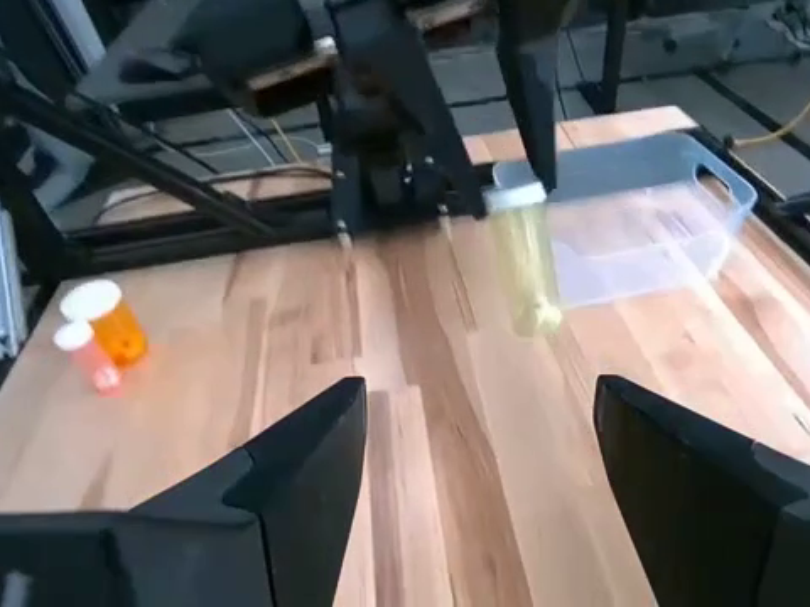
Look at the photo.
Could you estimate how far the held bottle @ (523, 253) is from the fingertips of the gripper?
4.9 inches
